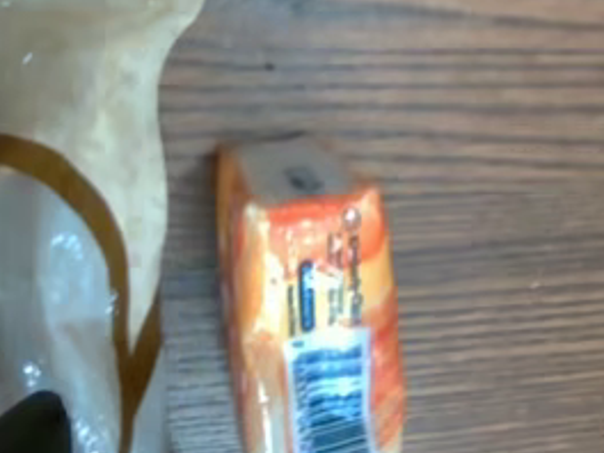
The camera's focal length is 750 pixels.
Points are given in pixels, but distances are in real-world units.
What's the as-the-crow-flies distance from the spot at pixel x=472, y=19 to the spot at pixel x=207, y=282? 9.0 centimeters
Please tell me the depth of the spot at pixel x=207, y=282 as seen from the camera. 18.2 centimeters
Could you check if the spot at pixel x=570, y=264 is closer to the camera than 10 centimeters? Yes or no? no
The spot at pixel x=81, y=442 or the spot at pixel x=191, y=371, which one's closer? the spot at pixel x=81, y=442
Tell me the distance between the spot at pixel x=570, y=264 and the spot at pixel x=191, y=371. 10.5 centimeters
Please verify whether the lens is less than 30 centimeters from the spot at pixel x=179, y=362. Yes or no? yes
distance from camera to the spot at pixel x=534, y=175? 19.2 centimeters
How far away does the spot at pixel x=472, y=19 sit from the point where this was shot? 17.6 centimeters
